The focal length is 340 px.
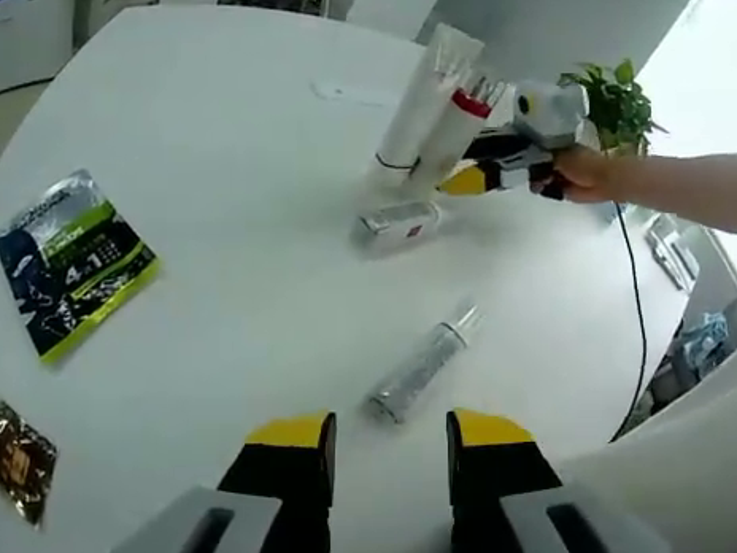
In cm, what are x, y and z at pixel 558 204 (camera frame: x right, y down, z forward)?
(35.1, -13.1, 54.1)

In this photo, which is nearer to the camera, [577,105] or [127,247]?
[127,247]

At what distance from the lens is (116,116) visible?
0.900 feet

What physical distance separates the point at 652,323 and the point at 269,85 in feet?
2.484

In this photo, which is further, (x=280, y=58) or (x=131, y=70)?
(x=280, y=58)

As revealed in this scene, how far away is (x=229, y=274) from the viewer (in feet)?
0.759

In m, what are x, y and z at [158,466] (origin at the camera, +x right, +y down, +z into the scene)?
(-0.120, 0.109, 0.140)

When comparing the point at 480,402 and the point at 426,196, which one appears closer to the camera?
the point at 480,402

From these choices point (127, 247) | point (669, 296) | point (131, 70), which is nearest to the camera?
point (127, 247)

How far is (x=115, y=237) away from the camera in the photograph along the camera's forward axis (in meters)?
0.205

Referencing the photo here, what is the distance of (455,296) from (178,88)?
430 mm

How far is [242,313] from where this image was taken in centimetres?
21.8

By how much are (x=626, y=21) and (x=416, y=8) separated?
1.733m

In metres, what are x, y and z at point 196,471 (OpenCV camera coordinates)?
(-0.099, 0.111, 0.149)

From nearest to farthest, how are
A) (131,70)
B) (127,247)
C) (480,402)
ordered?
1. (127,247)
2. (480,402)
3. (131,70)

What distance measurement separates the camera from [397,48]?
2.620 ft

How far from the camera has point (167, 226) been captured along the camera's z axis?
0.761 feet

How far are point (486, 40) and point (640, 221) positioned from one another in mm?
2527

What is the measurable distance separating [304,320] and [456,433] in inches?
6.28

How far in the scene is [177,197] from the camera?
0.820ft

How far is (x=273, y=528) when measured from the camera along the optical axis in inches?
2.10

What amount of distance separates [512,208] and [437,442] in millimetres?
356

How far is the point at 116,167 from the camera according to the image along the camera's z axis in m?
0.240
